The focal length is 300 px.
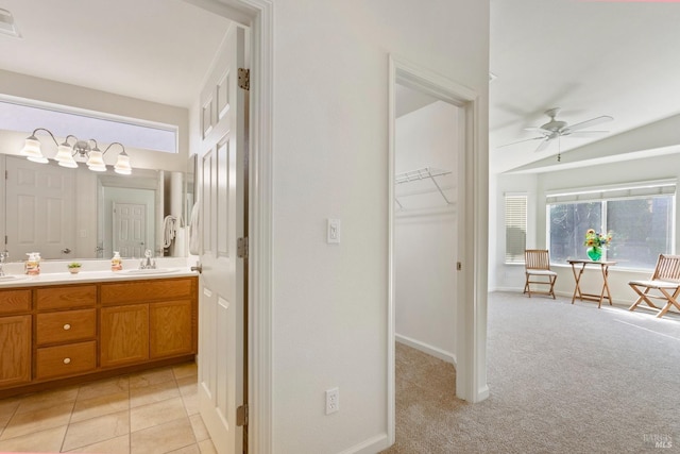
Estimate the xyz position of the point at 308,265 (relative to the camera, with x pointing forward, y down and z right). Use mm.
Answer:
(1422, 179, -147)

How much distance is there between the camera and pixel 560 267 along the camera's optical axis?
6.07 metres

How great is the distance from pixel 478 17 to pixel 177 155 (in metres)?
3.08

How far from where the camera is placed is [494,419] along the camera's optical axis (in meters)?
1.91

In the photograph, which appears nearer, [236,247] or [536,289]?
[236,247]

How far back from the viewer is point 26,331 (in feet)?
7.11

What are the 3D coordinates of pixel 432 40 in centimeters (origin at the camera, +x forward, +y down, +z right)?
(193, -118, 59)

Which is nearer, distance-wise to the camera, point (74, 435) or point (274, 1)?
point (274, 1)

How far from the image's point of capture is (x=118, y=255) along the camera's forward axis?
295 centimetres

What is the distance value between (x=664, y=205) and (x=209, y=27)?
6.90 m

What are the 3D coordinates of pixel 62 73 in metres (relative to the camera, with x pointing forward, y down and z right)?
(2.58, -1.30, -2.36)

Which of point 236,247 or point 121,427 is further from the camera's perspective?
point 121,427

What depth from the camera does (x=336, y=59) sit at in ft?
4.95

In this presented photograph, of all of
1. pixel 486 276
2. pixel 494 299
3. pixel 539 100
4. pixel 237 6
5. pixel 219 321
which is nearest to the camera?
pixel 237 6

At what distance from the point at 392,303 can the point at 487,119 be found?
1.53 meters

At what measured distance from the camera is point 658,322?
13.6ft

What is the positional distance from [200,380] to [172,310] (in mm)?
1007

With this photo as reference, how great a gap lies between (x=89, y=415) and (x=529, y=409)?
292cm

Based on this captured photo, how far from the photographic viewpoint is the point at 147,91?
9.68 feet

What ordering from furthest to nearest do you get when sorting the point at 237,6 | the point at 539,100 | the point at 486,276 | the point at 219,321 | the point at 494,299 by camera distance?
the point at 494,299
the point at 539,100
the point at 486,276
the point at 219,321
the point at 237,6

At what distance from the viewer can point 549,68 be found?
119 inches

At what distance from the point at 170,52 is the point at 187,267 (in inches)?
79.9

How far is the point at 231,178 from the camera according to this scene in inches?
56.7
